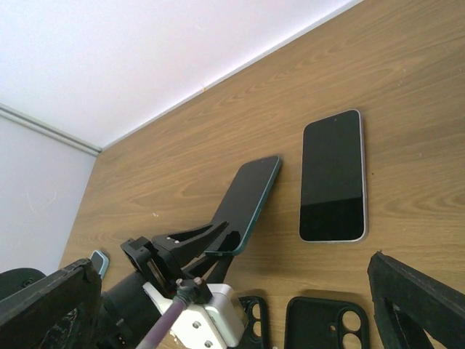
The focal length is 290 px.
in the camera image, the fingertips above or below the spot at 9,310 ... above
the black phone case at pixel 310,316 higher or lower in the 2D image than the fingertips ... lower
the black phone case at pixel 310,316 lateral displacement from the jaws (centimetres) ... 7 right
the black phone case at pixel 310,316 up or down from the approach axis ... down
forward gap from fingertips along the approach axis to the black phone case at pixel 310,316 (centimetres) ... 11
